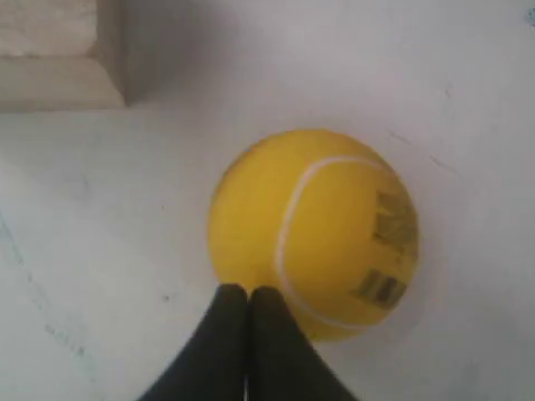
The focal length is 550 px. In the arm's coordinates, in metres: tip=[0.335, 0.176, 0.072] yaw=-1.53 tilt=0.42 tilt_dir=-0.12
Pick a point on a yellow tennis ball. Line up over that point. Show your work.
Yellow tennis ball: at (313, 219)
Going straight down, the gripper lands at: (229, 289)
Offset right in the image ~ 0.016 m
Offset up in the image ~ 0.024 m
Image right, in the arm's axes = (cos(yaw), sin(yaw)) = (cos(-1.53), sin(-1.53)) = (0.041, -0.999)
Image up, in the arm's axes = (-sin(yaw), cos(yaw)) = (0.999, 0.041)
Move = offset right * image right + offset up * image up = 0.016 * (0.041, -0.999) + 0.024 * (0.999, 0.041) = (0.025, -0.015) m
Target = tip + move = (0.335, 0.176) + (0.025, -0.015) = (0.360, 0.161) m
Length of the move = sqrt(0.025**2 + (-0.015)**2) = 0.029 m
Lined up to begin with (within 0.02 m)? 0.029 >= 0.02, so no
